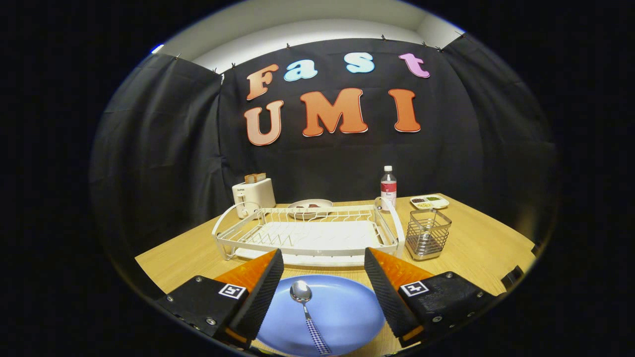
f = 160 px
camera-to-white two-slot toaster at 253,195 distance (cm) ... 59.6
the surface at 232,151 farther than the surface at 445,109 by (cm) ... 27.6
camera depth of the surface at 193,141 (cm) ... 73.5
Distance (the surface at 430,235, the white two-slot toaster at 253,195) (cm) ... 59.5
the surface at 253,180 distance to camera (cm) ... 65.6
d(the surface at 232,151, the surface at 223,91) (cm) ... 56.8
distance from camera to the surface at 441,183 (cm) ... 73.9
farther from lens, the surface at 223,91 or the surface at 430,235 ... surface at 223,91
